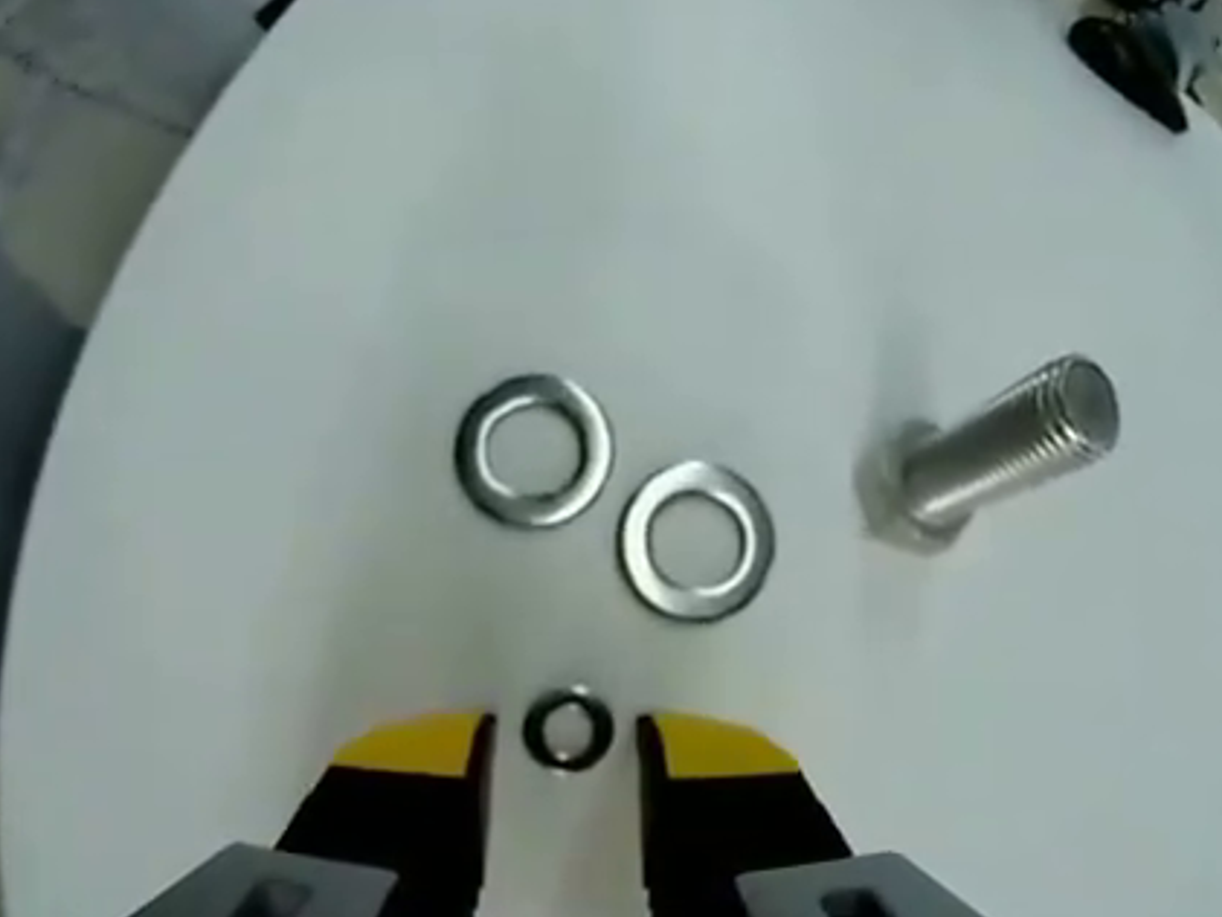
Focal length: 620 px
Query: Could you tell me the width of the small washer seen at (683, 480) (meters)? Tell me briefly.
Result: Width-wise, the small washer seen at (683, 480) comes in at 0.034 m.
